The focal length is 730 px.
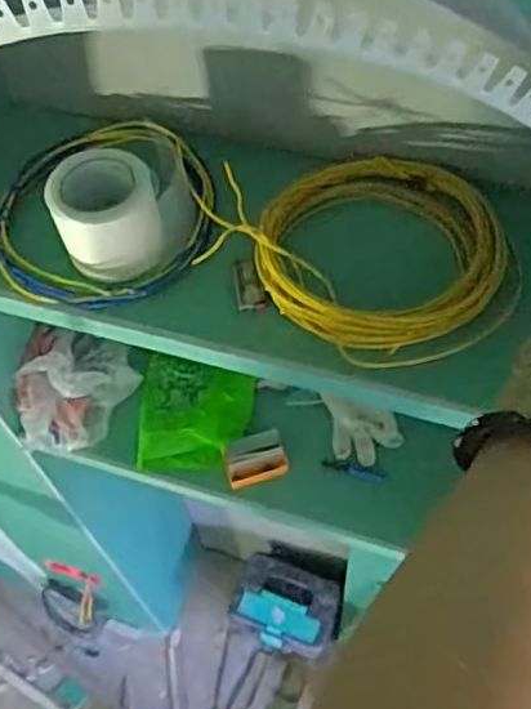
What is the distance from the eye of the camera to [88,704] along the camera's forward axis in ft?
7.607

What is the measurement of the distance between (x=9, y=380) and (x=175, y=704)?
5.232ft

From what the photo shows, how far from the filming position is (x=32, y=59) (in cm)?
92.0

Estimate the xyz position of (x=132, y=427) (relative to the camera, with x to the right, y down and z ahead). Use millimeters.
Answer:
(-219, 117, 1203)

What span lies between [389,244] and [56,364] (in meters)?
0.571

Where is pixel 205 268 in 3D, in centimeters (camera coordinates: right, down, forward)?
(-6.7, -9.6, 80.8)

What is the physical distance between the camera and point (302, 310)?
0.751 meters

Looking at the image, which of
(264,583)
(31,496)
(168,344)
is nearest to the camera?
(168,344)

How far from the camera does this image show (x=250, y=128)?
0.902 metres

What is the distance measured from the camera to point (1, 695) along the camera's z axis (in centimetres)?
238.4

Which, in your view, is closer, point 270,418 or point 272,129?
point 272,129

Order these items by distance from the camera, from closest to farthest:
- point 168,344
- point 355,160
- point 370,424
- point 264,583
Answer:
point 168,344, point 355,160, point 370,424, point 264,583

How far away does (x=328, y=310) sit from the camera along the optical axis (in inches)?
29.24

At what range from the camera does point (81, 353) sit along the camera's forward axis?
4.007 ft

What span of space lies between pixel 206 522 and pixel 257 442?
50.75 inches

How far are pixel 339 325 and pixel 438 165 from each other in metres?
0.267

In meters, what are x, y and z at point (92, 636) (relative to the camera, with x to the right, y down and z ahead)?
(-0.564, 0.911, 2.422)

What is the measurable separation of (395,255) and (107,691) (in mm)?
1999

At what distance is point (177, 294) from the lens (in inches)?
31.73

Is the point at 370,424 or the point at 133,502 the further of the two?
the point at 133,502

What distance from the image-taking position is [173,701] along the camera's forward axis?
2.349 metres

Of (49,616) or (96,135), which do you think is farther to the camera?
(49,616)

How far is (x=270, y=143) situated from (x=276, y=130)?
0.022 m
